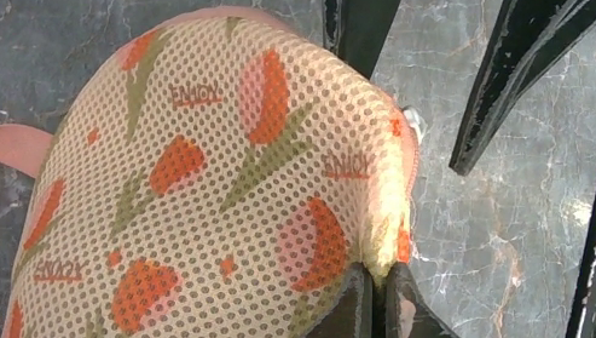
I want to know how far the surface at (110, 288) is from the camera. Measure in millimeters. 165
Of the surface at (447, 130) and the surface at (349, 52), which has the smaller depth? surface at (349, 52)
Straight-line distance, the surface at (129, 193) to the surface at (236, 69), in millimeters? 52
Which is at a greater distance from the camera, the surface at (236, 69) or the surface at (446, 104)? surface at (446, 104)
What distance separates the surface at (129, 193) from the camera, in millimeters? 176
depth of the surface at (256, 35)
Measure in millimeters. 165
